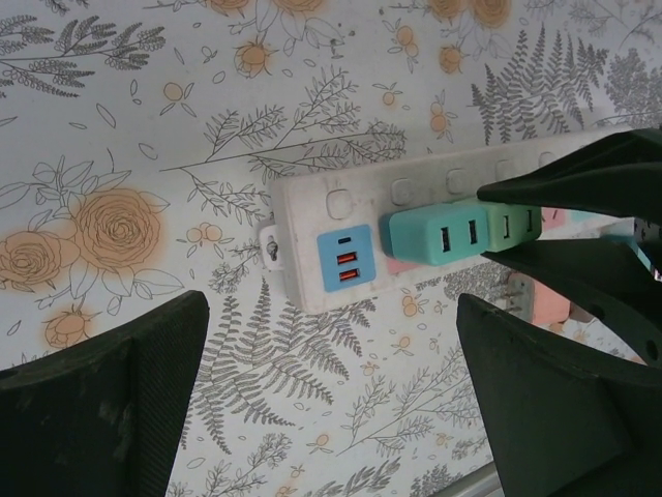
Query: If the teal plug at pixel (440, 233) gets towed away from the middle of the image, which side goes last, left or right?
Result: left
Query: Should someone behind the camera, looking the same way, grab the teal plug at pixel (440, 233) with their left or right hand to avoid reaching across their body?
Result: right
